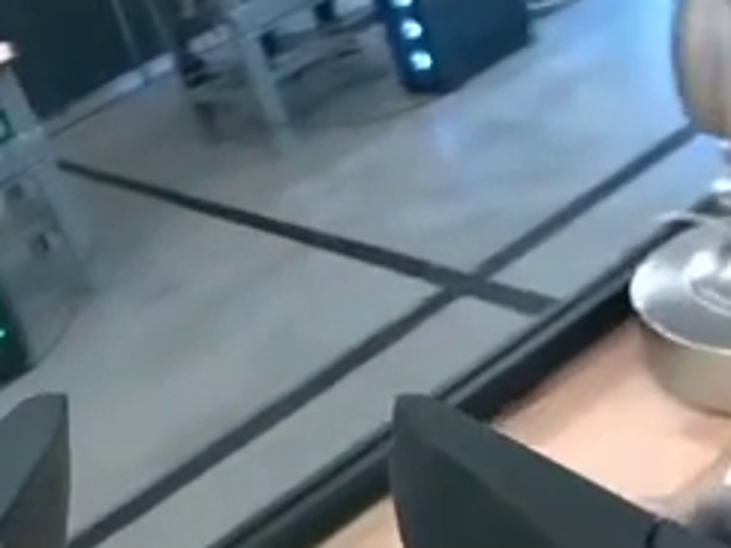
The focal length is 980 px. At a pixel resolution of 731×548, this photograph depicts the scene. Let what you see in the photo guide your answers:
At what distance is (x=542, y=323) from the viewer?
1.681ft

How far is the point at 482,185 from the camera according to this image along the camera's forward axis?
118.17 inches

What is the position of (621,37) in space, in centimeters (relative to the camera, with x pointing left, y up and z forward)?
(-88.6, 84.9, 377.5)

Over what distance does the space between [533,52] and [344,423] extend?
225.4 centimetres

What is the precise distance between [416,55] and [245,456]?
2172mm

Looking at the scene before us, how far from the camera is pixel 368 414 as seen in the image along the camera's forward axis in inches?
83.61

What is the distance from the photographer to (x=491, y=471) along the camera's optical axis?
0.090 meters

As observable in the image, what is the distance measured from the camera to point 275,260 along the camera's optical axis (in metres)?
2.993

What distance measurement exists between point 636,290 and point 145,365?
2.285m

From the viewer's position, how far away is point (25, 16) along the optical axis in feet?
14.975

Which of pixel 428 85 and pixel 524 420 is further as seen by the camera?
pixel 428 85

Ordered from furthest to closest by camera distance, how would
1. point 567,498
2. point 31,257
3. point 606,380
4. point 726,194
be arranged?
point 31,257 → point 606,380 → point 726,194 → point 567,498

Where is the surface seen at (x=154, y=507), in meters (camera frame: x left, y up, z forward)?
(0.448, -0.498, 2.036)

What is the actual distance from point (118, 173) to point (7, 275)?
1027 millimetres

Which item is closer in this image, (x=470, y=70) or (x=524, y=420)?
(x=524, y=420)

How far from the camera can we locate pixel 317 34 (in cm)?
453.3

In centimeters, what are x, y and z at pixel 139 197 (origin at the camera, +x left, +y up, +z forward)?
(94.0, 32.1, 398.3)

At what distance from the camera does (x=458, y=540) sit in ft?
0.301

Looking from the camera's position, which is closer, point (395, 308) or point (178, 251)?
point (395, 308)

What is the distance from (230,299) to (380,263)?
1.481ft

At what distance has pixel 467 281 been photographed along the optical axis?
2524mm

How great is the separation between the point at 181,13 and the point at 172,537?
8.928 feet

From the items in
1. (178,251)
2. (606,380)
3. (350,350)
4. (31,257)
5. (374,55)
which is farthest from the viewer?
(374,55)
